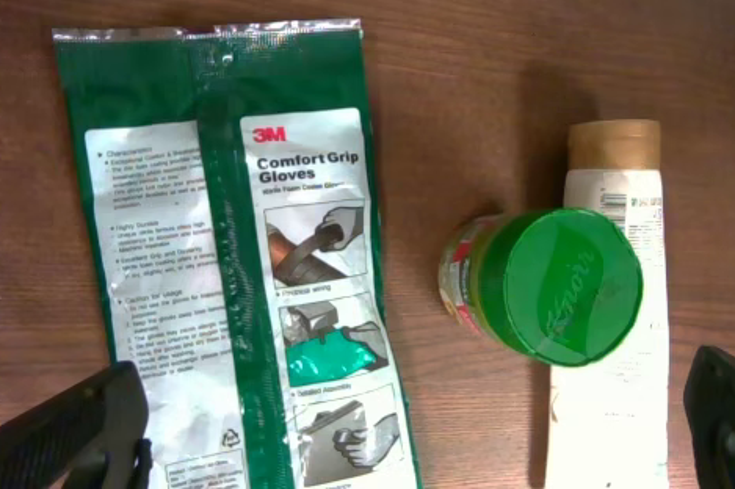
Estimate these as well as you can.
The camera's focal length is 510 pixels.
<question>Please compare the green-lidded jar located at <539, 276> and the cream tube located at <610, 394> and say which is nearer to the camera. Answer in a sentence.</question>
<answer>Of the green-lidded jar located at <539, 276> and the cream tube located at <610, 394>, the lower depth value goes to the green-lidded jar.</answer>
